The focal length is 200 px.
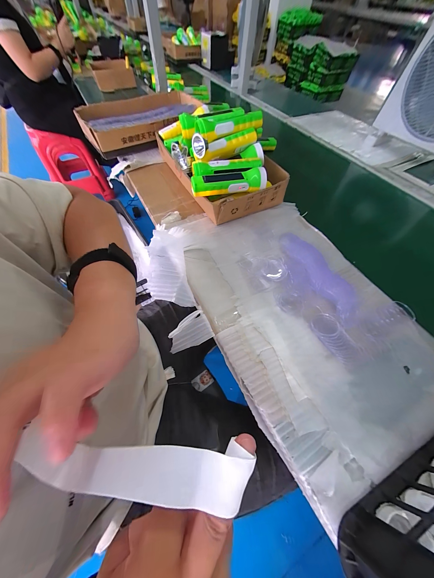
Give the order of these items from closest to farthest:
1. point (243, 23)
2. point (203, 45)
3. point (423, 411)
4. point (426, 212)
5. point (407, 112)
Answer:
point (423, 411)
point (407, 112)
point (426, 212)
point (243, 23)
point (203, 45)

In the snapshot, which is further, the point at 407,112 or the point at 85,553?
the point at 407,112

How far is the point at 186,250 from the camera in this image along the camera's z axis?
438mm

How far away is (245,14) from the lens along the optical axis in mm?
920

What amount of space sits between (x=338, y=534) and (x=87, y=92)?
1743mm

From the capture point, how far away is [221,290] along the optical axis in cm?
38.8

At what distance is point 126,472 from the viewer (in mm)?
120

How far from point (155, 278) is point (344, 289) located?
0.36 meters

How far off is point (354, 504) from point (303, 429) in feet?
0.28

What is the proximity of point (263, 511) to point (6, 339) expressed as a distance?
3.731 feet

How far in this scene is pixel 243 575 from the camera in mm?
692

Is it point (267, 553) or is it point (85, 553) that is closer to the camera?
point (85, 553)

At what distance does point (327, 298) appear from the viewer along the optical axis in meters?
0.37

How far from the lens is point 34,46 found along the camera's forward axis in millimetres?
936

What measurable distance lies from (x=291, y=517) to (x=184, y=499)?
104.1 centimetres

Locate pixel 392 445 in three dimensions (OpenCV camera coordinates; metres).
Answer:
(0.234, 0.210, 0.263)

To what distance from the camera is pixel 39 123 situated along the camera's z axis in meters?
1.14

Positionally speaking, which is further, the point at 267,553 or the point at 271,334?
the point at 267,553

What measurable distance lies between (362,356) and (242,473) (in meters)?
0.31

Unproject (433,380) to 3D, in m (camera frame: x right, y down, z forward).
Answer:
(0.344, 0.146, 0.313)

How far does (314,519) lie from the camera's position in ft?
2.41

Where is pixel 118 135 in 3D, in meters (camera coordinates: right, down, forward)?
(-0.293, -0.456, 0.584)

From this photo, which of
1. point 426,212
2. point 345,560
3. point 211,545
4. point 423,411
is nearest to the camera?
point 211,545
